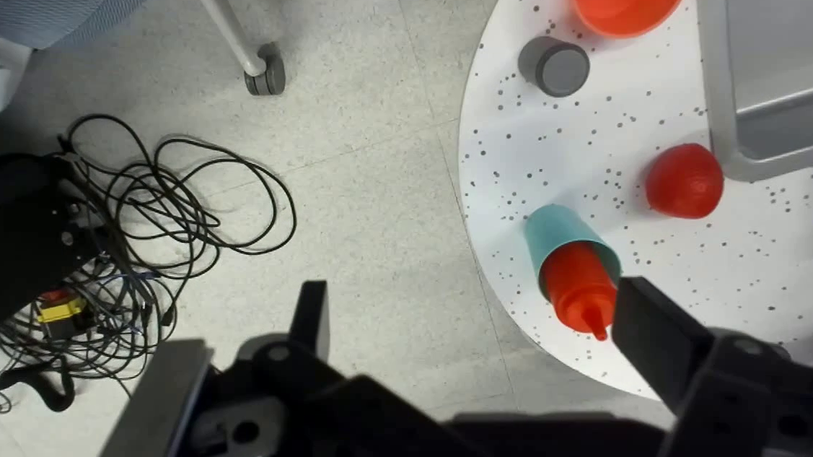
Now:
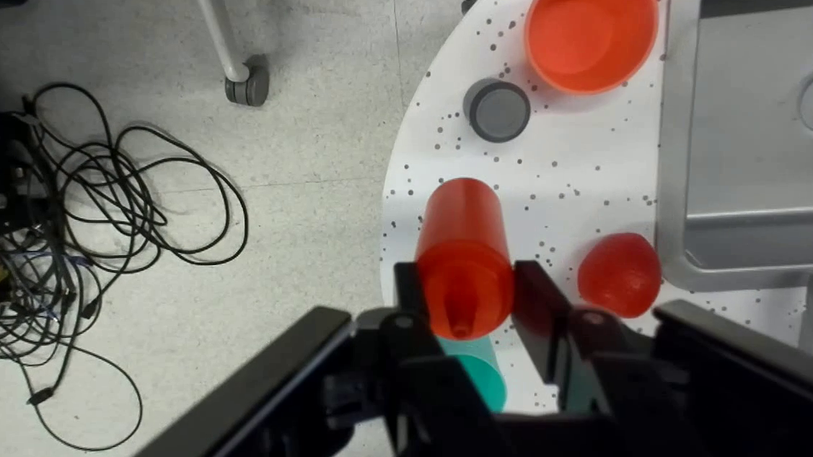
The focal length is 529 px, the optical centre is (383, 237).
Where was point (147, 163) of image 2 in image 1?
[188, 172]
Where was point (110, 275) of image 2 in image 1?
[178, 282]
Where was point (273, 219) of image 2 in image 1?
[316, 196]
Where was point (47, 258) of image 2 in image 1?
[118, 279]
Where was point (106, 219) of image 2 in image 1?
[162, 232]
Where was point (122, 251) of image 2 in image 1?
[184, 258]
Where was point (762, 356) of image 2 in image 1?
on the gripper
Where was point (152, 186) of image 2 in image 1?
[197, 192]
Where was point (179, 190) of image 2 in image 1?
[223, 190]
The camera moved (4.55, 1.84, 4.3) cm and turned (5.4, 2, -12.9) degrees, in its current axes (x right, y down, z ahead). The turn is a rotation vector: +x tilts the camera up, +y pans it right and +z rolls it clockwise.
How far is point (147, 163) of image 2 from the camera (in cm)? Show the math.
In image 1: (188, 172)
Lens distortion: small
Corrected for the turn = (188, 172) rotated by (-5.4, -2, 12.9) degrees = (183, 177)
Shift in x = 183 - 147 = 36 px
Pixels from centre = 183 - 383 = -200 px
Depth = (focal length · move right - pixels from centre · move ahead) / shift = (529 · 4.55 - (-200) · 4.3) / 36 = (2406.95 - (-860)) / 36 = 3266.95 / 36 = 90.7 cm
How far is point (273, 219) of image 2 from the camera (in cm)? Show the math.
In image 1: (316, 196)
Lens distortion: small
Corrected for the turn = (316, 196) rotated by (-5.4, -2, 12.9) degrees = (303, 229)
Shift in x = 303 - 273 = 30 px
Pixels from centre = 303 - 383 = -80 px
Depth = (focal length · move right - pixels from centre · move ahead) / shift = (529 · 4.55 - (-80) · 4.3) / 30 = (2406.95 - (-344)) / 30 = 2750.95 / 30 = 91.7 cm
